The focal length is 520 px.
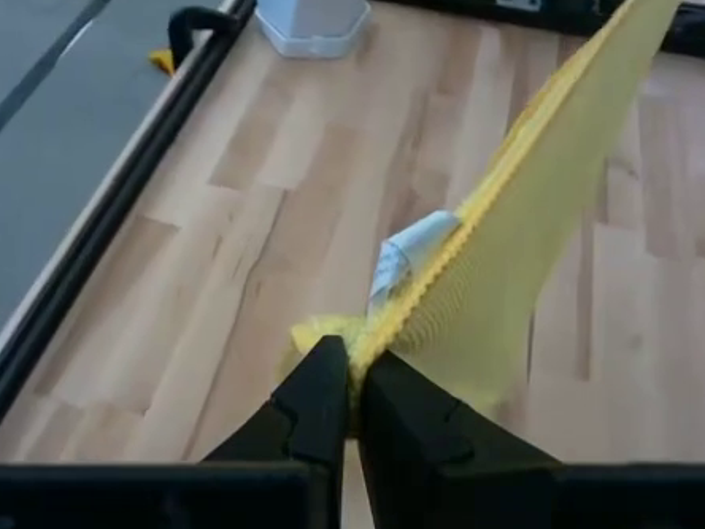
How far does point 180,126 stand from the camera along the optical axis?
506 mm

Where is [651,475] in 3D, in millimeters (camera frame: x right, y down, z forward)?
(20, 14, 37)

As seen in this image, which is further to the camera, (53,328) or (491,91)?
(491,91)

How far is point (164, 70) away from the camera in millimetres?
1801

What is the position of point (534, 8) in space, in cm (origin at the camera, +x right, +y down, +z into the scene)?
(20.9, -29.7, 61.8)

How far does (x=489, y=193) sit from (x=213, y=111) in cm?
44.7

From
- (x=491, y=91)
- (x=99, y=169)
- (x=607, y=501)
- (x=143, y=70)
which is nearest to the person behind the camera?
(x=607, y=501)

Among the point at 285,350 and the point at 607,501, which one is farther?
the point at 285,350

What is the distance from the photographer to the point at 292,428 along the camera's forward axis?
0.214 feet

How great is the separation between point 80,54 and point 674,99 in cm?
194.4

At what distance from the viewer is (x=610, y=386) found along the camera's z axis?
40.1 centimetres

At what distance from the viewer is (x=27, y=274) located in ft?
4.435

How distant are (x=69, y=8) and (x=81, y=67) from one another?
38.2cm

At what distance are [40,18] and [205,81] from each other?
1.927 m

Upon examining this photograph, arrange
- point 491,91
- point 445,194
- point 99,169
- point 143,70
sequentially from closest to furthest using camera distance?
point 445,194
point 491,91
point 99,169
point 143,70

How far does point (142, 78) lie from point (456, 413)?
199.1 centimetres

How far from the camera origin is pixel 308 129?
1.708ft

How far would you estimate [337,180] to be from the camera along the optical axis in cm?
48.7

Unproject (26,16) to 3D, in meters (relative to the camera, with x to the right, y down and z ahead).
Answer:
(-1.307, -0.995, 1.930)

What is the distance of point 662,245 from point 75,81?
6.271ft

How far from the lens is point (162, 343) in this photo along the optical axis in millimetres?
386

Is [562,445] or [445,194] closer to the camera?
[562,445]

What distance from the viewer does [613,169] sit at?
0.518 meters
